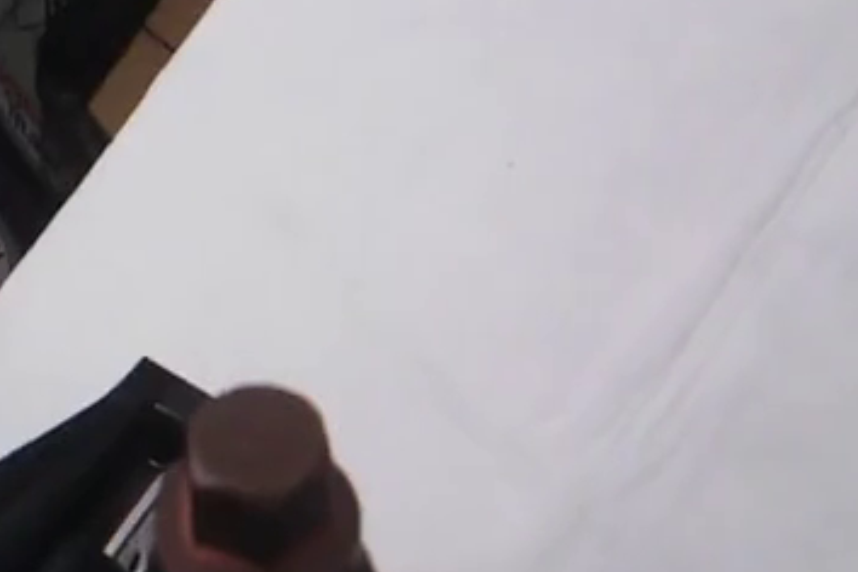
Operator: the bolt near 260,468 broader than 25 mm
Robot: no
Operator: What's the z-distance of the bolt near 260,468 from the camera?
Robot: Somewhere near 0.099 m.
